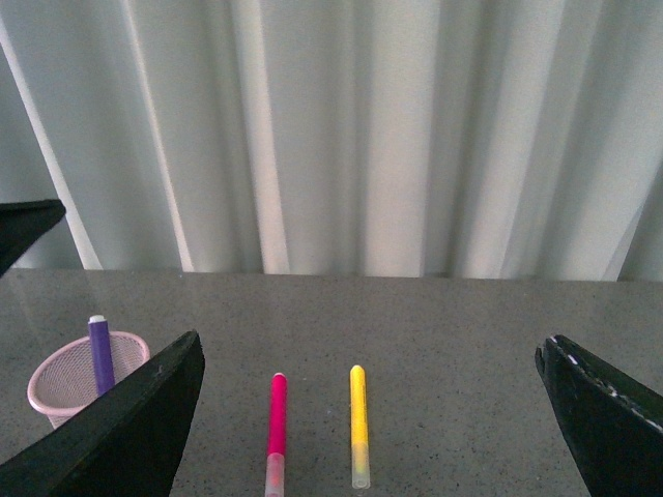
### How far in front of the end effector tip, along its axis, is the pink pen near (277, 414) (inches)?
In the pointing direction, the distance still to close between the jaws and the pink pen near (277, 414) is 7.8 in.

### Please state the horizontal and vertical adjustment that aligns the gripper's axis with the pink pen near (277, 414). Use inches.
In gripper coordinates, pointing the fingers straight at the pink pen near (277, 414) calls for a shift of 2.5 in left and 10.9 in down.

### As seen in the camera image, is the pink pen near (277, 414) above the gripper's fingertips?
No.

